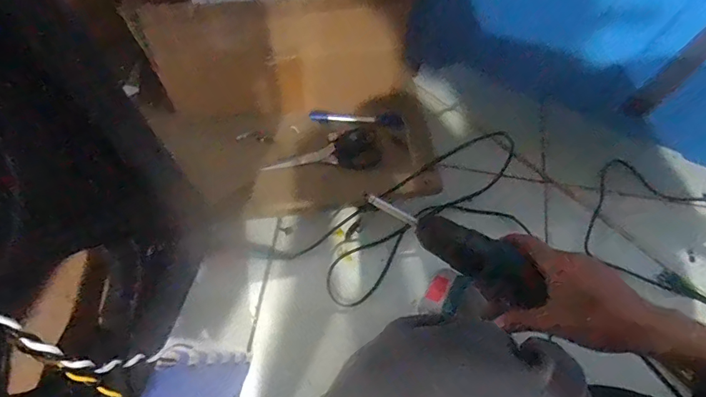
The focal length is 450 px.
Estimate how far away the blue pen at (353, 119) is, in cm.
63.5
